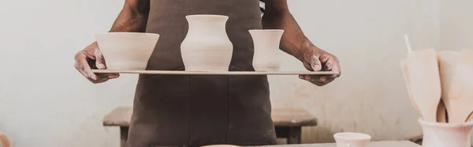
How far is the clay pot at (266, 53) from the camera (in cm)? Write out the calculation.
Edges: (266, 29), (266, 71)
True size across the view: about 11.3 cm
Size in the image = 71 - 29 = 42 px
Focal length: about 490 px
Depth = focal length * true size / size in the image = 490 * 11.3 / 42 = 131.8 cm
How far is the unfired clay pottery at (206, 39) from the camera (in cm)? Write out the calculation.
Edges: (206, 14), (206, 71)
True size across the view: about 13.8 cm
Size in the image = 71 - 14 = 57 px
Depth = focal length * true size / size in the image = 490 * 13.8 / 57 = 118.6 cm
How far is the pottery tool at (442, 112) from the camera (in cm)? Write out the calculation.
Edges: (441, 99), (441, 122)
True size across the view: about 4.4 cm
Size in the image = 122 - 99 = 23 px
Depth = focal length * true size / size in the image = 490 * 4.4 / 23 = 93.7 cm
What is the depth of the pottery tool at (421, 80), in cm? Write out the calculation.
Edges: (418, 50), (427, 121)
True size across the view: about 13.2 cm
Size in the image = sqrt((427 - 418)^2 + (121 - 50)^2) = 72 px
Depth = focal length * true size / size in the image = 490 * 13.2 / 72 = 89.8 cm
